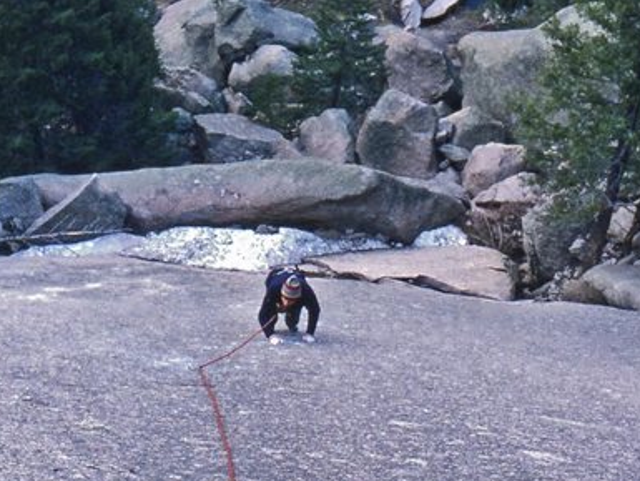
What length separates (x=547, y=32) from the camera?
2046cm

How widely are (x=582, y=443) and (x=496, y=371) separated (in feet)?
10.0

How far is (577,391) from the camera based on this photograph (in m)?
11.2

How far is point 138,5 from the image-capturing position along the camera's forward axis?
35.9m

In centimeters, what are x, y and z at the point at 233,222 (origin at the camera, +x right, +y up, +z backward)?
(-198, 41, -2436)

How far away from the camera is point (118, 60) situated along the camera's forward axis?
30.8 meters

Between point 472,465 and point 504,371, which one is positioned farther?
point 504,371

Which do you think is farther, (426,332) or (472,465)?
(426,332)

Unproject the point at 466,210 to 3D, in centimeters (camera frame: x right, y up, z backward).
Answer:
(361, 72, -2674)

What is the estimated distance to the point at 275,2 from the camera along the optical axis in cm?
6341

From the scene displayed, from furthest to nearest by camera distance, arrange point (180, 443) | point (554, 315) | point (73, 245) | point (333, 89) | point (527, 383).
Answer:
point (333, 89) → point (73, 245) → point (554, 315) → point (527, 383) → point (180, 443)

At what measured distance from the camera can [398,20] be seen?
194 ft

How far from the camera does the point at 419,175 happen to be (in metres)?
31.5

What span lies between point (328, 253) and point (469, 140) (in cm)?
1106

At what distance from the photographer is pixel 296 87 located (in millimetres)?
38808

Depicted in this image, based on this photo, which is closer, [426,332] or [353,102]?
[426,332]

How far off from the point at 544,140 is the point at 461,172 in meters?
11.7

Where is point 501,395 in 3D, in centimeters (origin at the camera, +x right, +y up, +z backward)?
(180, -154, -1061)

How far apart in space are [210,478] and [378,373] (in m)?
4.30

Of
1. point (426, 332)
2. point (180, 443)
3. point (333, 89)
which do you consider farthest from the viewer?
point (333, 89)

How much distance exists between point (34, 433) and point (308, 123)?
27515 millimetres

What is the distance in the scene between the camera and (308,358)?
11.5 meters

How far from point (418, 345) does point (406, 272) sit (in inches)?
297
